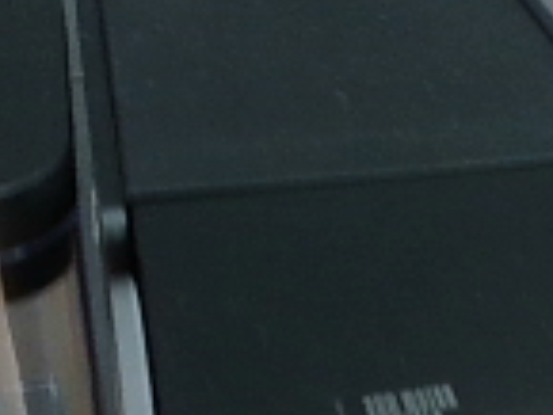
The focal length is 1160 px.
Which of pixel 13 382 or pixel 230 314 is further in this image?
pixel 13 382

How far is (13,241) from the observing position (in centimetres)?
23.7

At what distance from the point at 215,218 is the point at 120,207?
0.73 inches

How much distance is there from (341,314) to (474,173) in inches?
2.16

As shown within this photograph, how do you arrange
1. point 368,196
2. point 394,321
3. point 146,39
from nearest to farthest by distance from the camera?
1. point 394,321
2. point 368,196
3. point 146,39

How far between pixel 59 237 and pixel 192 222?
3.7 centimetres

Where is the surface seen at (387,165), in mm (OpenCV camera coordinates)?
(23, -9, 239)

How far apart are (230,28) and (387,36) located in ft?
0.126

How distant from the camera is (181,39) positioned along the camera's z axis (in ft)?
0.927

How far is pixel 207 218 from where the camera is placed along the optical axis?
0.223 metres

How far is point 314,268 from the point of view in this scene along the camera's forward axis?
0.211 metres

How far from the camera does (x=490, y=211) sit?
0.741 ft

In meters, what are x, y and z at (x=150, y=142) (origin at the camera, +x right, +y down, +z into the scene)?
(-0.026, -0.013, 0.244)

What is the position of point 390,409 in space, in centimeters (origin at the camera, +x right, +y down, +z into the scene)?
(1.8, 3.2, 18.2)

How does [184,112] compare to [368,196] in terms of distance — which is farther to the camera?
[184,112]

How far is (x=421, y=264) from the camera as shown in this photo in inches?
8.34

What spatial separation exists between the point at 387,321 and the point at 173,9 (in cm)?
12.7

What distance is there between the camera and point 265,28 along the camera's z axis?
289 mm

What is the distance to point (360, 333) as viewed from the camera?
0.644ft

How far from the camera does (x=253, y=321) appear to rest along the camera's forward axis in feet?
0.652

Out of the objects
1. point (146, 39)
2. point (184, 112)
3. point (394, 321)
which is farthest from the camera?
point (146, 39)

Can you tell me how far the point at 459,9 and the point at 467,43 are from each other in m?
0.019

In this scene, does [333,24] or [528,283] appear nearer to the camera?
[528,283]
